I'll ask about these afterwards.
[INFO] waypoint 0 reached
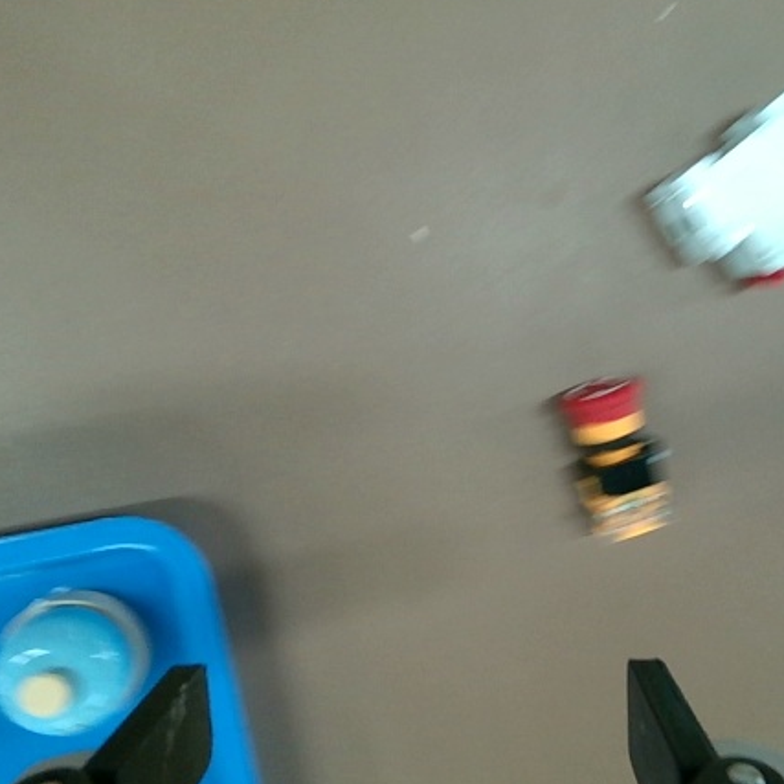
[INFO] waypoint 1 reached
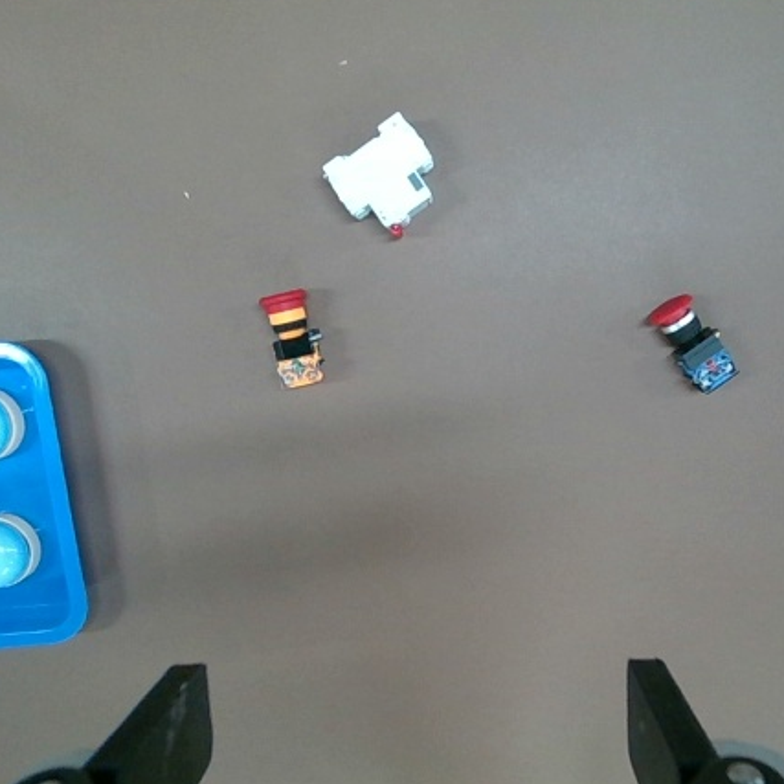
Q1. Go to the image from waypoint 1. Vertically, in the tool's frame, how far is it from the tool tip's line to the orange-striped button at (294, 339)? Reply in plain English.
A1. Move 2.9 inches up.

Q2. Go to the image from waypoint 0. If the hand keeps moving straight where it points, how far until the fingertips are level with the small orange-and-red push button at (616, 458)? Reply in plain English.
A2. Approx. 7.5 inches.

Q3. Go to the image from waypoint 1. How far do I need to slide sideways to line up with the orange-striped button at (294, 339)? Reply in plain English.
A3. Around 4.8 inches to the left.

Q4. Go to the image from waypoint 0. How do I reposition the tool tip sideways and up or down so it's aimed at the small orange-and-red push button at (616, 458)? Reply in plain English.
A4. Jog 3.4 inches to the right and 0.7 inches up.

